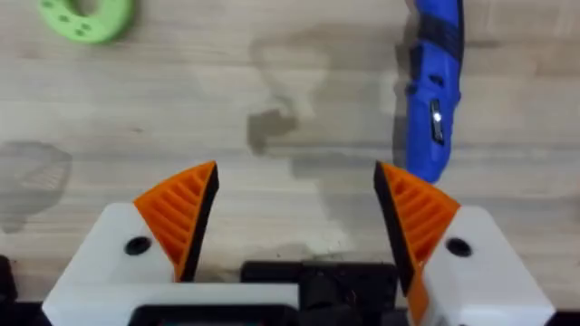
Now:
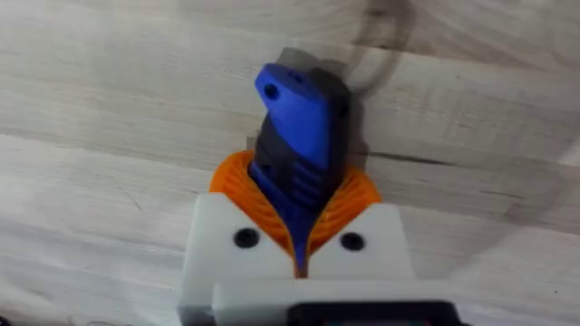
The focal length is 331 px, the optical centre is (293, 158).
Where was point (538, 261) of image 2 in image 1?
[561, 101]
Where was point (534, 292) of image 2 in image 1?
[564, 127]
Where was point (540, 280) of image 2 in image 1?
[565, 116]
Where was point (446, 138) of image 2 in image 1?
[496, 27]
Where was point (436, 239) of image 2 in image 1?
[501, 98]
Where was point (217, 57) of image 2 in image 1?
out of view
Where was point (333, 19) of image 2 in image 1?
out of view
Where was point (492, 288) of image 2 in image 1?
[540, 130]
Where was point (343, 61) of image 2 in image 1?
out of view
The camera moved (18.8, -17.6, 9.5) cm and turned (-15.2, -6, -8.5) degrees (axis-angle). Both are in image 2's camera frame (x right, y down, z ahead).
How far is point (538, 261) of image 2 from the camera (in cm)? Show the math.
In image 1: (561, 101)
Lens distortion: small
Without the rotation = (561, 101) rotated by (15.2, 6, 8.5) degrees = (661, 45)
Parallax in y = 45 - 261 = -216 px
Pixels from centre = 45 - 158 = -113 px
Depth = (focal length · move down - pixels from centre · move ahead) / parallax = (331 · (-17.6) - (-113) · 9.5) / (-216) = (-5825.6 - (-1073.5)) / (-216) = -4752.1 / (-216) = 22.0 cm
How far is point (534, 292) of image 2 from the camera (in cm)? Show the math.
In image 1: (564, 127)
Lens distortion: small
Without the rotation = (564, 127) rotated by (15.2, 6, 8.5) degrees = (652, 77)
Parallax in y = 77 - 292 = -215 px
Pixels from centre = 77 - 158 = -81 px
Depth = (focal length · move down - pixels from centre · move ahead) / parallax = (331 · (-17.6) - (-81) · 9.5) / (-215) = (-5825.6 - (-769.5)) / (-215) = -5056.1 / (-215) = 23.5 cm
